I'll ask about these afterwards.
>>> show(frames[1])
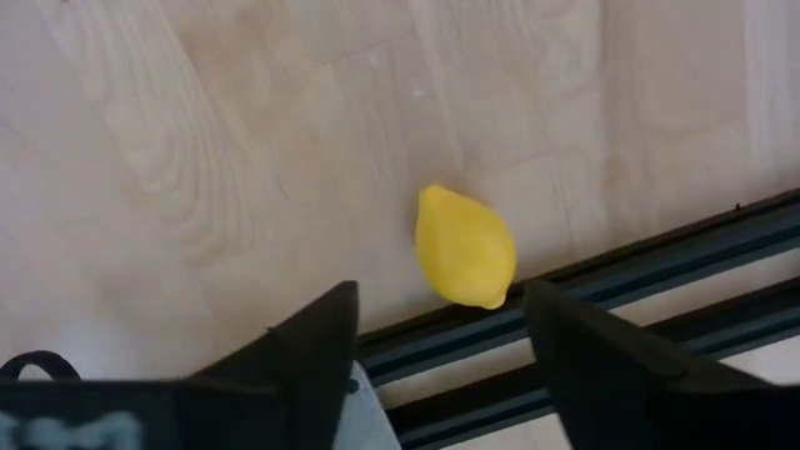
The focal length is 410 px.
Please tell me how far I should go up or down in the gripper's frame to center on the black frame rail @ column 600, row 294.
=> 1.8 inches down
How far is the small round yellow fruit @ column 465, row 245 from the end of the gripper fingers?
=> 2.3 inches
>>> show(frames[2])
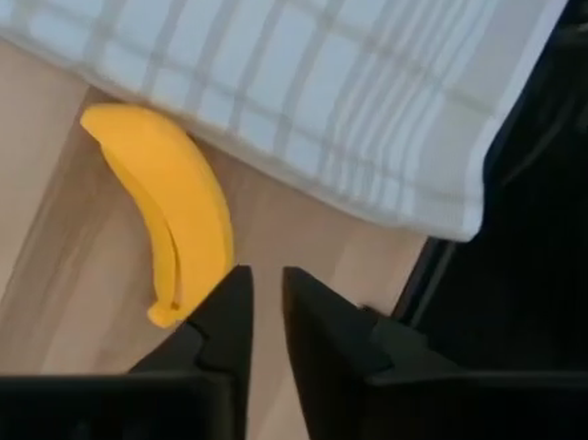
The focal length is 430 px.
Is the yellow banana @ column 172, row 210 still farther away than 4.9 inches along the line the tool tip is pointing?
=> no
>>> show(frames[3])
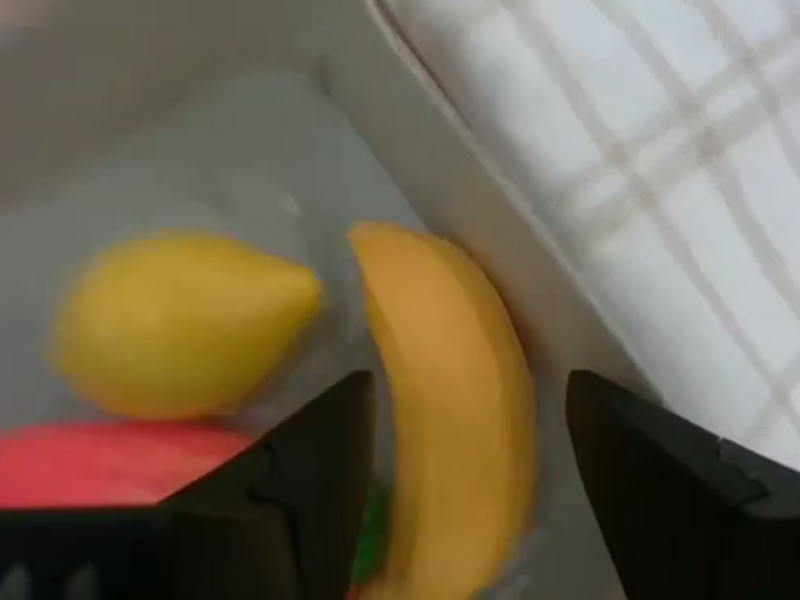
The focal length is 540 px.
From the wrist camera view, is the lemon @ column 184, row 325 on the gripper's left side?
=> yes
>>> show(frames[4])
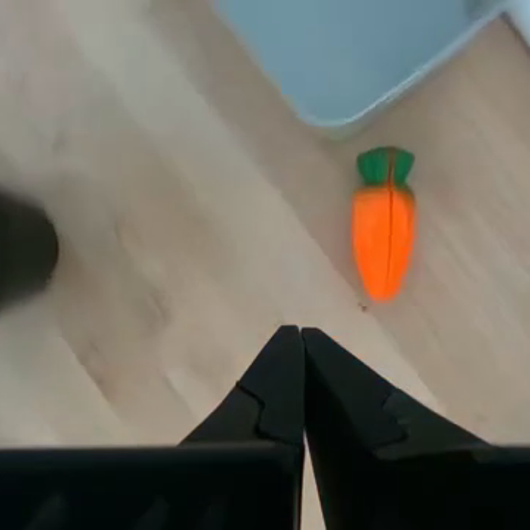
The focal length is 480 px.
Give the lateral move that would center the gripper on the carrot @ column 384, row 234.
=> 2.4 inches to the right
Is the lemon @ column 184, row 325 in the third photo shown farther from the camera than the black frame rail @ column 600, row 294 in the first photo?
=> no
